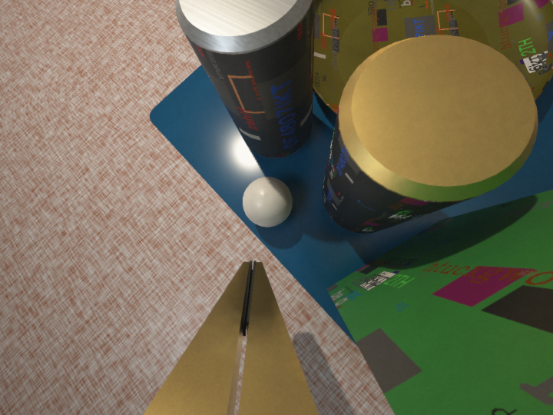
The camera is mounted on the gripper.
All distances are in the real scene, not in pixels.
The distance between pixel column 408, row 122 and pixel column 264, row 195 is 11 cm.
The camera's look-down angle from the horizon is 76°.
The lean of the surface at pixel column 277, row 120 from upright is 0°.
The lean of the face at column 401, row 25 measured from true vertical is 90°.
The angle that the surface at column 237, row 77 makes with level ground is 90°.
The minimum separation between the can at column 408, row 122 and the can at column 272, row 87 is 3 cm.
